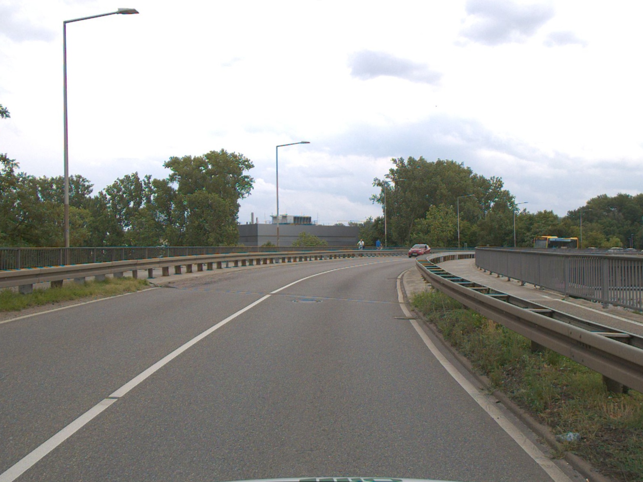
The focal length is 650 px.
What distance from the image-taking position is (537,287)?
1800cm

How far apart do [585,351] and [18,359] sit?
6.54 meters

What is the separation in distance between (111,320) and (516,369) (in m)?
7.57

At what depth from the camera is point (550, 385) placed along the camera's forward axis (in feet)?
19.3

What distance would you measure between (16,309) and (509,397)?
371 inches

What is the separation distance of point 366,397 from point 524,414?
1.57m

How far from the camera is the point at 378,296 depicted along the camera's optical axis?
17.8 metres

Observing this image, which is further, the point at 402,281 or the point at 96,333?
the point at 402,281

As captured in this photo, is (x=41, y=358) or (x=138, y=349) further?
(x=138, y=349)

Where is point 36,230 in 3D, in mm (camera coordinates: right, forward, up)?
(-9910, 22501, 350)

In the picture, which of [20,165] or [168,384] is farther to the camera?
[20,165]

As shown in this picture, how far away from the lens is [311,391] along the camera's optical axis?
22.4ft

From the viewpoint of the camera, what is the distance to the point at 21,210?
22.1m

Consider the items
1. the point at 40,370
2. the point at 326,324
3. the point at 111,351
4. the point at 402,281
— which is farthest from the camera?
the point at 402,281

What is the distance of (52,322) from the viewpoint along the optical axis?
11.3 meters

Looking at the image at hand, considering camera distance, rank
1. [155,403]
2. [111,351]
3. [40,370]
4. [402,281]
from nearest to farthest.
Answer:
[155,403], [40,370], [111,351], [402,281]

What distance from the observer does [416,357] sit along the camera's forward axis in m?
8.91

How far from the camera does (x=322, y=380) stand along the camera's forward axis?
7328 millimetres

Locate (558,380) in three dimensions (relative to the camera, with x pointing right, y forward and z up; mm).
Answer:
(2319, 6378, -1301)

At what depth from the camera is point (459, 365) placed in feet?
27.3

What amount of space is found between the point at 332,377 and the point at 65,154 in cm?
1768

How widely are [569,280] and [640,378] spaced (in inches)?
420

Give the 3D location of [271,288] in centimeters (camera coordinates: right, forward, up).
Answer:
(-151, 1971, -137)
